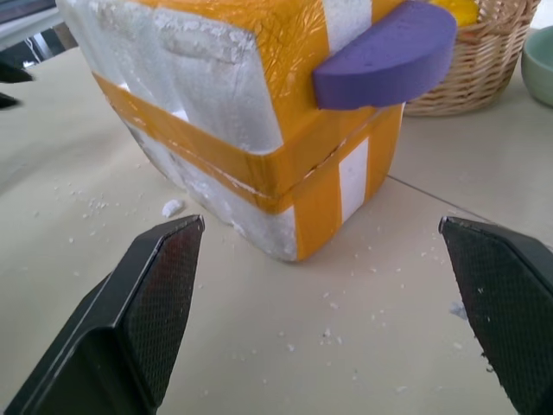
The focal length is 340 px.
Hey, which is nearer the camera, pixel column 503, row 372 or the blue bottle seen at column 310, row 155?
not visible
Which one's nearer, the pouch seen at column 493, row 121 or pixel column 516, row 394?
not in this picture
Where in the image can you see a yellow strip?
column 260, row 208
